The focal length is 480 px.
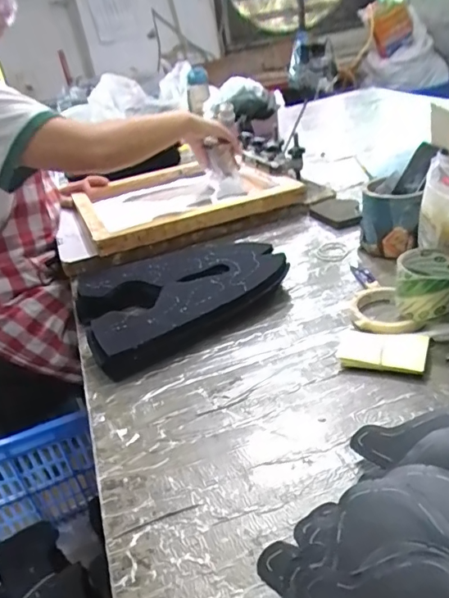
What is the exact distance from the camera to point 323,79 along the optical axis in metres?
1.001

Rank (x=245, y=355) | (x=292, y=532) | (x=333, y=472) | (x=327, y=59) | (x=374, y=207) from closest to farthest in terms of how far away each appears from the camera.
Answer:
(x=292, y=532), (x=333, y=472), (x=245, y=355), (x=374, y=207), (x=327, y=59)

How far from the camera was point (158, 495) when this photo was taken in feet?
1.417

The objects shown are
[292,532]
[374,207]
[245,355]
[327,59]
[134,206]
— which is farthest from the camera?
[134,206]

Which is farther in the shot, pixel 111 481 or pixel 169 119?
pixel 169 119

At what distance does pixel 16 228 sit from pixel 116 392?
46.4 centimetres

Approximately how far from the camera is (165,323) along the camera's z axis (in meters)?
0.608

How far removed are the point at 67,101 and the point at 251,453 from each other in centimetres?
248.9

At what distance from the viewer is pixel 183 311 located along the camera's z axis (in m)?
0.625

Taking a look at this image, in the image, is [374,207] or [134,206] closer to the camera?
[374,207]

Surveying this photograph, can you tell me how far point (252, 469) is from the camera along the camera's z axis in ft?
1.453

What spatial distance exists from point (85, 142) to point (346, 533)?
619mm

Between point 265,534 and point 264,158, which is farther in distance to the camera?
point 264,158

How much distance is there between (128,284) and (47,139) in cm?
24.2

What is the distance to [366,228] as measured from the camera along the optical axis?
29.62 inches

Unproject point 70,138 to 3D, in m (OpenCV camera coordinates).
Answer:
(-0.223, -0.234, 0.694)

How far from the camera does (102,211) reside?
1062 mm

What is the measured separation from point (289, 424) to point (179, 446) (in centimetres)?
11.3

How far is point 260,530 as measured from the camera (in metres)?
0.389

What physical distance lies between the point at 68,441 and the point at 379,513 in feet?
1.939

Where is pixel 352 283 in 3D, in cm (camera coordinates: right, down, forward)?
(18.8, -2.3, 70.2)

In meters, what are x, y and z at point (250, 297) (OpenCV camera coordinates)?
(0.035, -0.002, 0.647)

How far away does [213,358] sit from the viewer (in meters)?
0.594
